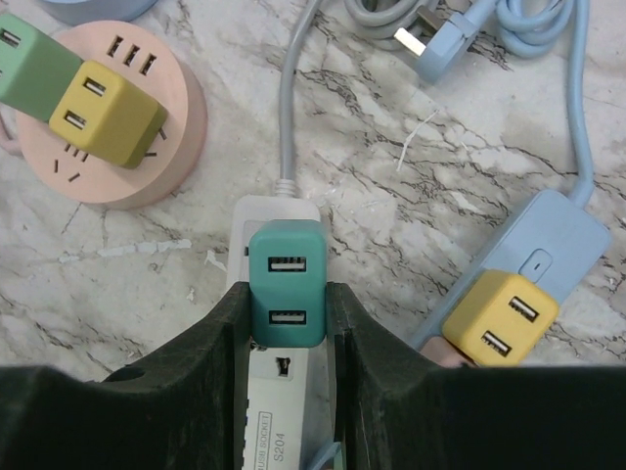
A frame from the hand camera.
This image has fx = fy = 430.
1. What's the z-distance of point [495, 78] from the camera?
24.9 cm.
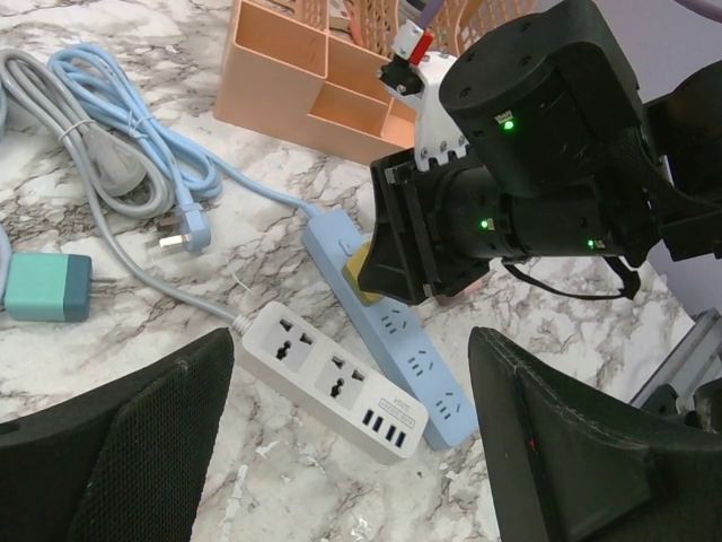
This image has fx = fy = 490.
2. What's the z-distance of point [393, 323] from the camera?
42.2 cm.
